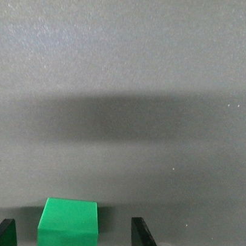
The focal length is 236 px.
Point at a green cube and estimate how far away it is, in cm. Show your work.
Position in the image: (67, 238)
Edge pixels: (37, 235), (97, 241)
Apparent span = √((97 - 37)² + (241 - 235)²) = 60 px
Actual span ≈ 3.4 cm
Distance = focal length · actual span / apparent span = 236 · 3.4 / 60 = 13.4 cm
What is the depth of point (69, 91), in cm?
13.9
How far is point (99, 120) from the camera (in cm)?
14.4
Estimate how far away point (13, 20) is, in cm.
12.8
